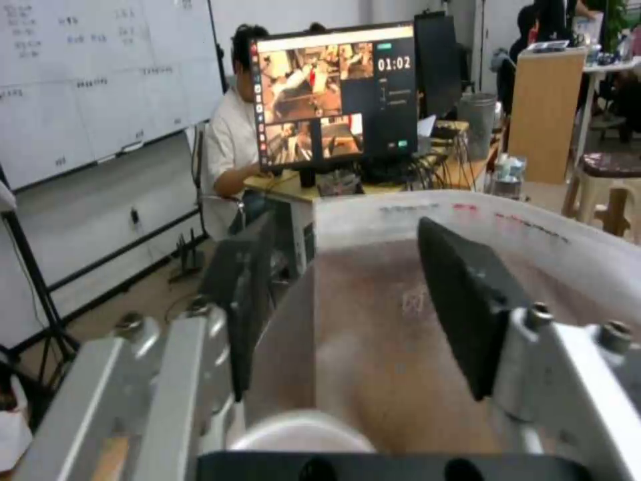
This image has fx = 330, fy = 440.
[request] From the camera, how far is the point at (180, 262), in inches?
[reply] 116.2 inches
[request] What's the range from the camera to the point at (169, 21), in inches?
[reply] 98.6 inches
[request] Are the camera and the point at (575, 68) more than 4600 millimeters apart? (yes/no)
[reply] no
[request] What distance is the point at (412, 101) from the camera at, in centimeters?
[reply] 122.2 centimeters
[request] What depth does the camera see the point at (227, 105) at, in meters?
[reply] 1.822 meters
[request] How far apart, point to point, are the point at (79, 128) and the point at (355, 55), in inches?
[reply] 76.8 inches
